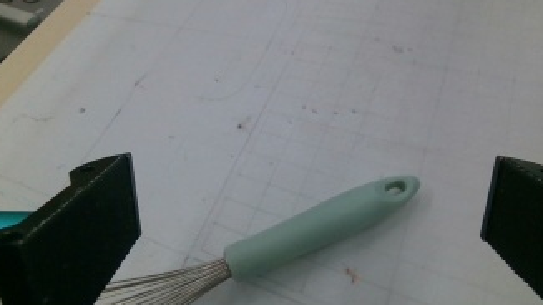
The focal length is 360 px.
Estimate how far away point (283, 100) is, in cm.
29.7
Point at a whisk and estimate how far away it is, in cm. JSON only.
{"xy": [140, 302], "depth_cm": 22.8}
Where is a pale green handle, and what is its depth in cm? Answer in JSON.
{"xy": [347, 213], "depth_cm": 21.4}
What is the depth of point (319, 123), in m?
0.278
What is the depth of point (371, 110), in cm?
27.6
